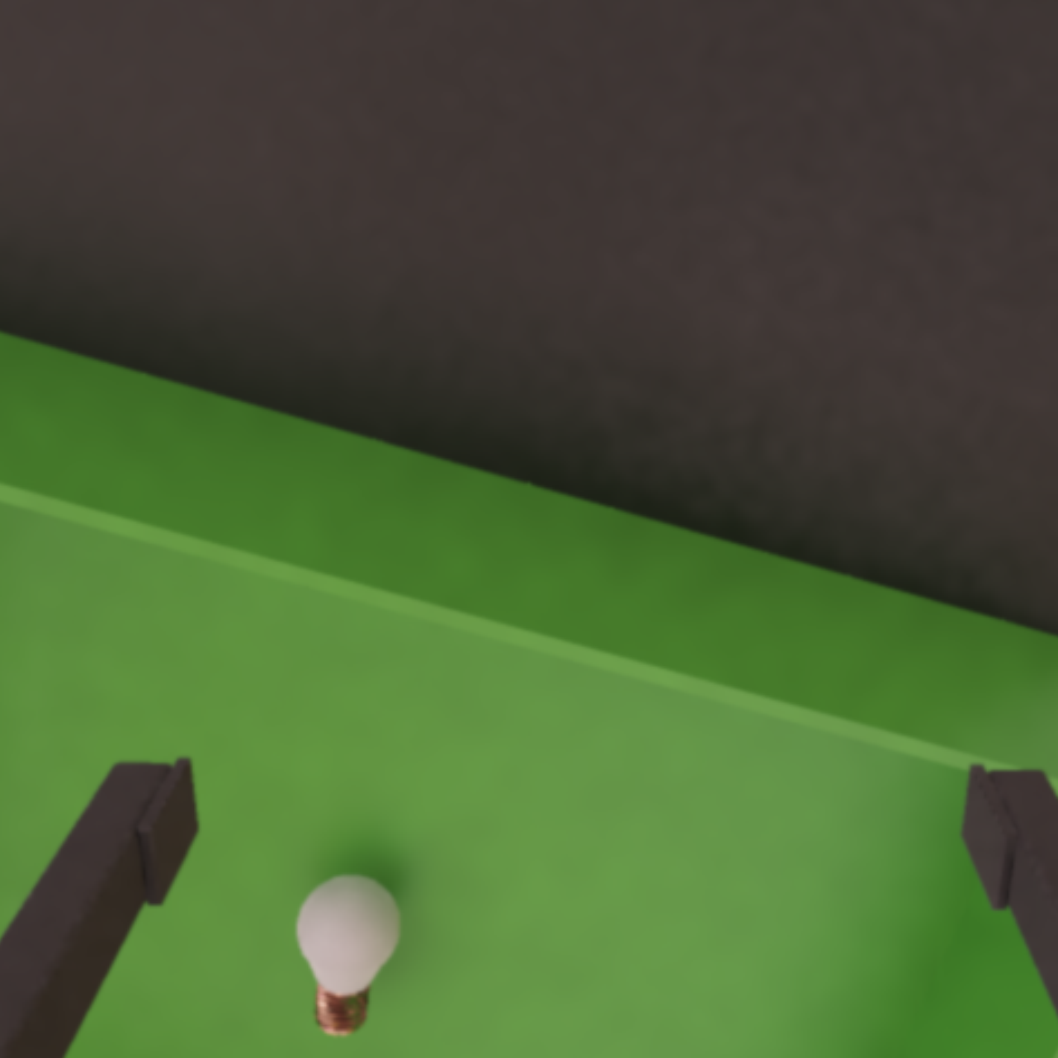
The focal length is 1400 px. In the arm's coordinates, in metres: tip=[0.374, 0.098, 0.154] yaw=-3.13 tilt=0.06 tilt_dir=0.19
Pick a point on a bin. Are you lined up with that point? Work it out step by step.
Bin: at (499, 795)
Spot straight below the gripper: (628, 485)
Offset right in the picture ≈ -0.027 m
Offset up in the picture ≈ -0.071 m
Picture right, in the arm's axes = (cos(yaw), sin(yaw)) = (cos(-3.13), sin(-3.13)) = (-1.000, -0.012)
Picture up, in the arm's axes = (-sin(yaw), cos(yaw)) = (0.012, -1.000)
Move = offset right · picture right + offset up · picture up = -0.027 · (-1.000, -0.012) + (-0.071) · (0.012, -1.000) = (0.026, 0.071) m
Target = tip + move = (0.374, 0.098) + (0.026, 0.071) = (0.400, 0.169) m
Length of the move = √(0.026² + 0.071²) = 0.076 m
Lined up (within 0.02 m)? 0.076 ≥ 0.02, so no
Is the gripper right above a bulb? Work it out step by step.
Bulb: at (347, 947)
Spot straight below the gripper: (628, 485)
Offset right in the picture ≈ -0.057 m
Offset up in the picture ≈ -0.096 m
Picture right, in the arm's axes = (cos(yaw), sin(yaw)) = (cos(-3.13), sin(-3.13)) = (-1.000, -0.012)
Picture up, in the arm's axes = (-sin(yaw), cos(yaw)) = (0.012, -1.000)
Move = offset right · picture right + offset up · picture up = -0.057 · (-1.000, -0.012) + (-0.096) · (0.012, -1.000) = (0.056, 0.097) m
Target = tip + move = (0.374, 0.098) + (0.056, 0.097) = (0.430, 0.195) m
Length of the move = √(0.056² + 0.097²) = 0.112 m
Lined up (within 0.02 m)? 0.112 ≥ 0.02, so no
